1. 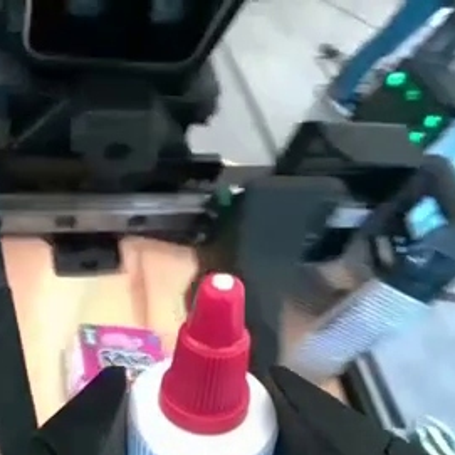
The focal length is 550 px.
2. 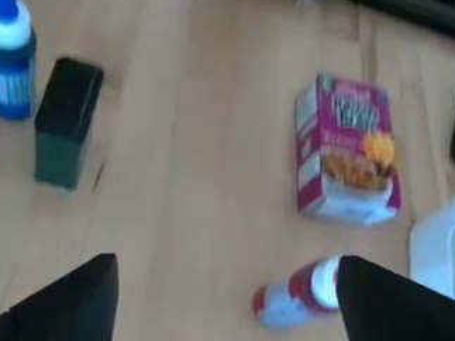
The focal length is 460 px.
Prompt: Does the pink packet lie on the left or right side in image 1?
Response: left

